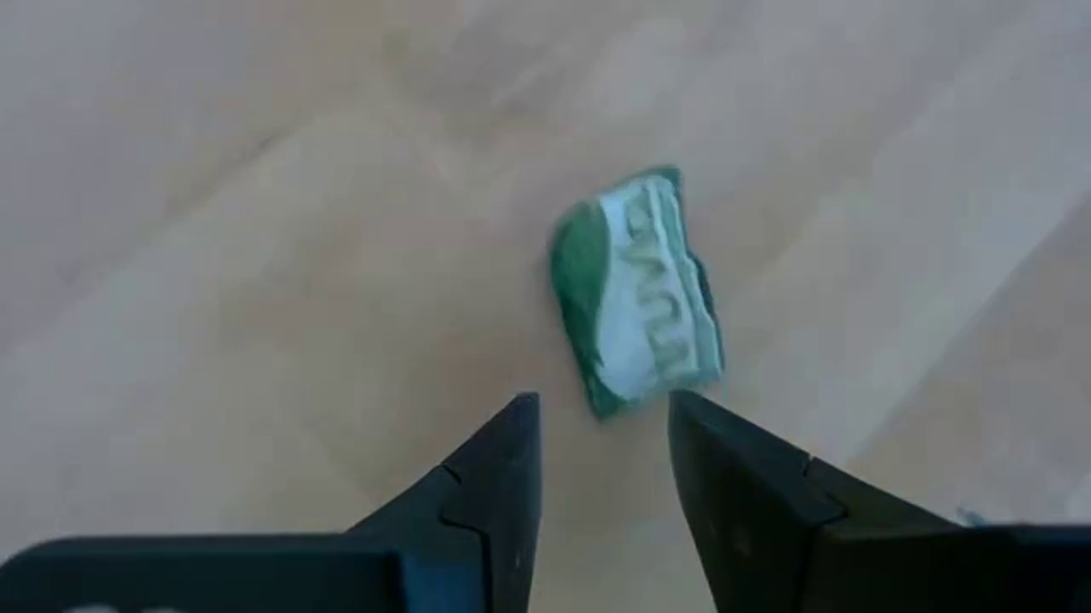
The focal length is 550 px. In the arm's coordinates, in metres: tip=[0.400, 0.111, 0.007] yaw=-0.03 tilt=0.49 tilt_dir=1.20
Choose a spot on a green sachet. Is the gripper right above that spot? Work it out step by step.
Green sachet: pixel (631, 286)
Spot straight below the gripper: (595, 407)
Error right in the picture ≈ 0.006 m
Error up in the picture ≈ 0.024 m
Picture right, in the arm's axes = (cos(yaw), sin(yaw)) = (cos(-0.03), sin(-0.03)) = (1.000, -0.030)
Picture up, in the arm's axes = (-sin(yaw), cos(yaw)) = (0.030, 1.000)
Move = error right × picture right + error up × picture up = 0.006 × (1.000, -0.030) + 0.024 × (0.030, 1.000) = (0.007, 0.024) m
New position = tip + move = (0.400, 0.111) + (0.007, 0.024) = (0.407, 0.135) m
Length of the move = √(0.007² + 0.024²) = 0.025 m
Lined up (within 0.02 m)? 0.025 ≥ 0.02, so no
